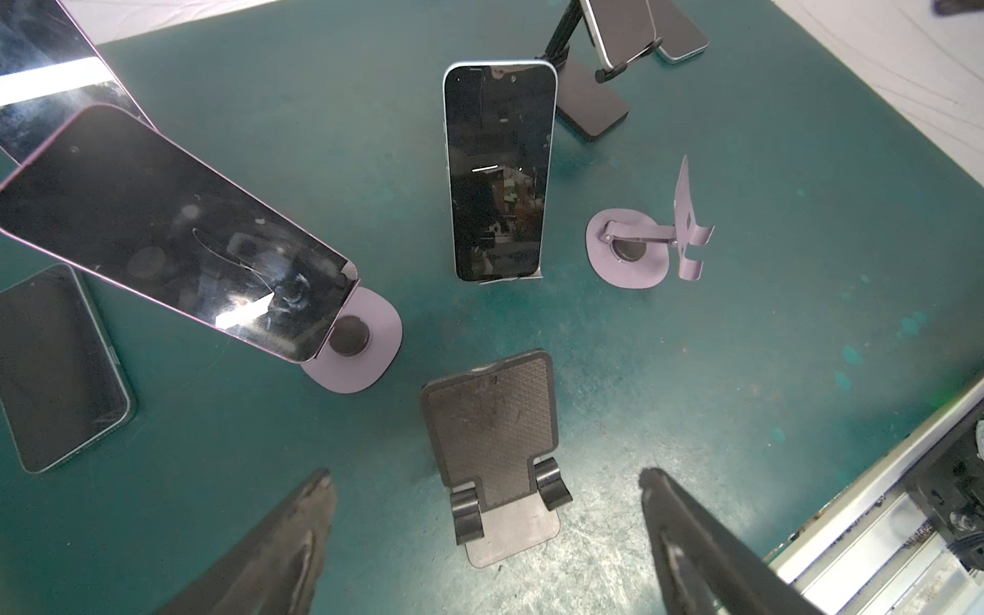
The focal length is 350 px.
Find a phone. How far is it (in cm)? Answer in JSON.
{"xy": [500, 97], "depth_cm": 21.3}
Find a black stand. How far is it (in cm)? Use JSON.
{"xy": [592, 107], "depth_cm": 39.6}
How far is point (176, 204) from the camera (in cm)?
18.0
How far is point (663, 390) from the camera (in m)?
0.297
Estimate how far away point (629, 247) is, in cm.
33.5
